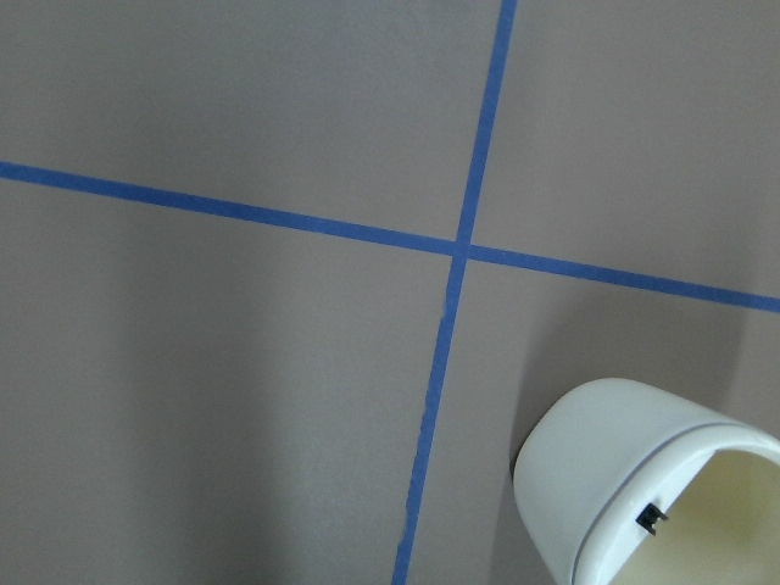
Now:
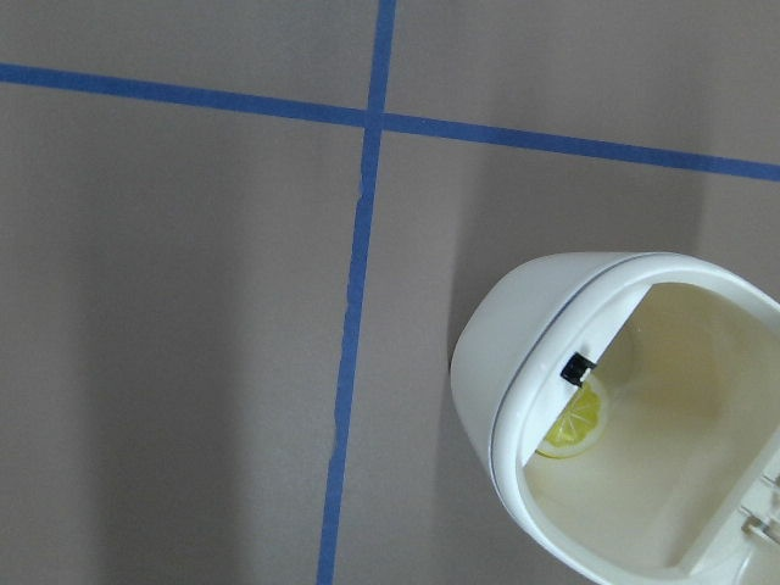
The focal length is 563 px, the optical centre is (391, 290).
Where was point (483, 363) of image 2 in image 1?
[557, 488]
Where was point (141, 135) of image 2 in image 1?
[259, 253]
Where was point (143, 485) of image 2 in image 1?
[232, 558]
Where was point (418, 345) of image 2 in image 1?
[485, 447]
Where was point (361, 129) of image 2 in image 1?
[449, 257]
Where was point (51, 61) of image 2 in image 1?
[187, 186]
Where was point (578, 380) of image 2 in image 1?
[650, 526]
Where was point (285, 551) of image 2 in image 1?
out of view
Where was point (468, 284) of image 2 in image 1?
[533, 396]
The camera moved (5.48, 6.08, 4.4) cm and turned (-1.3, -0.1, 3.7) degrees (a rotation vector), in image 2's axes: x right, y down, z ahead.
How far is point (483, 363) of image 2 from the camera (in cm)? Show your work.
Match in image 1: (557, 488)
Lens distortion: small
Without the rotation = (557, 488) rotated by (1.3, 0.1, -3.7) degrees = (569, 463)
Disparity in y = 463 - 363 = 100 px
Pixels from centre = 463 - 290 = 173 px
Depth = (focal length * move down - pixels from centre * move ahead) / disparity = (563 * 6.08 - 173 * 4.4) / 100 = (3423.04 - 761.2) / 100 = 2661.84 / 100 = 26.6 cm
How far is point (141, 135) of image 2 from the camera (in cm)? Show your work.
Match in image 1: (259, 253)
Lens distortion: small
Without the rotation = (259, 253) rotated by (1.3, 0.1, -3.7) degrees = (257, 249)
Disparity in x = 257 - 141 = 116 px
Pixels from centre = 257 - 391 = -134 px
Depth = (focal length * move right - pixels from centre * move ahead) / disparity = (563 * 5.48 - (-134) * 4.4) / 116 = (3085.24 - (-589.6)) / 116 = 3674.84 / 116 = 31.7 cm
